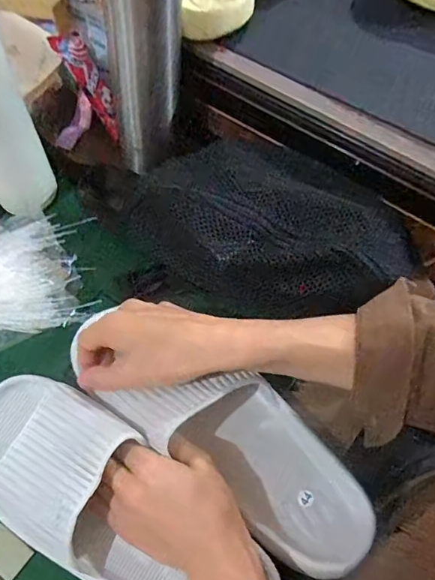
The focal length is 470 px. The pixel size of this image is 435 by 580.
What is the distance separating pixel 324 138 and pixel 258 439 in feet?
0.889

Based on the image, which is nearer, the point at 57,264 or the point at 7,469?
the point at 7,469

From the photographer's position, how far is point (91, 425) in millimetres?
319

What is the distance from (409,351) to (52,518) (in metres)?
0.265

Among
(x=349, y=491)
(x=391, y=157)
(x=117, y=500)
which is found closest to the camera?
(x=117, y=500)

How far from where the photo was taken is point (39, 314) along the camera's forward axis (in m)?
0.422

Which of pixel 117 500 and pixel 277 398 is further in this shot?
pixel 277 398

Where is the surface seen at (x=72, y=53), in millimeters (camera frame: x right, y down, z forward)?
(-148, -225, 517)

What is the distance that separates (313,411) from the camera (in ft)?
1.327

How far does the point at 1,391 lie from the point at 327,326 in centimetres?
27.2

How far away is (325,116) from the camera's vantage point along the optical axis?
45.0 centimetres

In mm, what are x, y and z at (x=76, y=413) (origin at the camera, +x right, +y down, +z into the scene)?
(-106, 95, 333)

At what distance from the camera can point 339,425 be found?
0.399m

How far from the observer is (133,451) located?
0.319 meters

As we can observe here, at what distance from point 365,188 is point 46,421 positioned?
1.125 feet

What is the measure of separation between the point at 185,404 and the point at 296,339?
3.54 inches

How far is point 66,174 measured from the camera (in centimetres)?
52.4

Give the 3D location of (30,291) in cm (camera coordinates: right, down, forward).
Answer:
(-17.2, 0.6, 42.5)

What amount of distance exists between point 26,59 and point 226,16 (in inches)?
9.30

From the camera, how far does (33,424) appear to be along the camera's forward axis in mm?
341

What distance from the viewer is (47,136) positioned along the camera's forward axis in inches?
21.59

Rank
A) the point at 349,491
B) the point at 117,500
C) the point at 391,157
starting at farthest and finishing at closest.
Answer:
the point at 391,157 → the point at 349,491 → the point at 117,500
